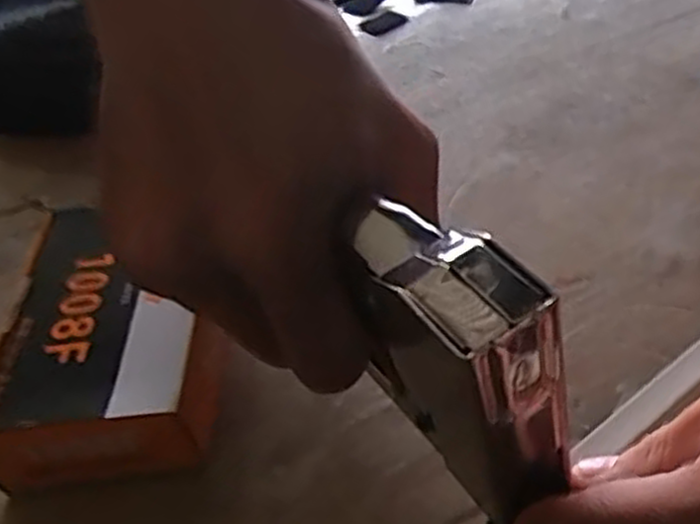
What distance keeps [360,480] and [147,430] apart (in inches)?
2.48

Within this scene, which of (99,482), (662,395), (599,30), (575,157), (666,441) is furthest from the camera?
(599,30)

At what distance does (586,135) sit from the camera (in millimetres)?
335

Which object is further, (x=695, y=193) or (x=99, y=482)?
(x=695, y=193)

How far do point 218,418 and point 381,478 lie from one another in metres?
0.062

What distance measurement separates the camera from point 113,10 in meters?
0.213

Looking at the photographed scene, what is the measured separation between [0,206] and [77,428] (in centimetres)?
17.1

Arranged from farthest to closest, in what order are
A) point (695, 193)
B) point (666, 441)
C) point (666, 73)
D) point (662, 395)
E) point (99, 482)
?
point (666, 73) > point (695, 193) > point (99, 482) > point (662, 395) > point (666, 441)

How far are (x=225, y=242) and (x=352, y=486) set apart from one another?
0.094 meters

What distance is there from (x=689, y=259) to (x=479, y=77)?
6.16 inches

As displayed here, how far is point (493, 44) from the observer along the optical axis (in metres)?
0.401

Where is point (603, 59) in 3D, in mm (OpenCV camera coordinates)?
(126, -101, 375)

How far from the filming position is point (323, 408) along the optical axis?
10.25 inches

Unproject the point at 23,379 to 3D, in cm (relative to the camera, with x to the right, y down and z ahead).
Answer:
(-9.4, 3.6, 25.5)

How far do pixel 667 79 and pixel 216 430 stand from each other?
0.259 metres

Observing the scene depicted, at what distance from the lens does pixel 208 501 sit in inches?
9.63

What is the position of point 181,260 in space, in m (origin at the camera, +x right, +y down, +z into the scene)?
(-0.036, 0.000, 0.187)

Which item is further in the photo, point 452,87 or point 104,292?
point 452,87

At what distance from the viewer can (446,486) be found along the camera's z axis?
225mm

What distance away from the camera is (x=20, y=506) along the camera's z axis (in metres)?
0.258

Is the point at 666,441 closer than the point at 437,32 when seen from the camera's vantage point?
Yes

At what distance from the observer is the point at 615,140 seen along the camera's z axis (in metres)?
0.330

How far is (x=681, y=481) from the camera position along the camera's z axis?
0.426ft
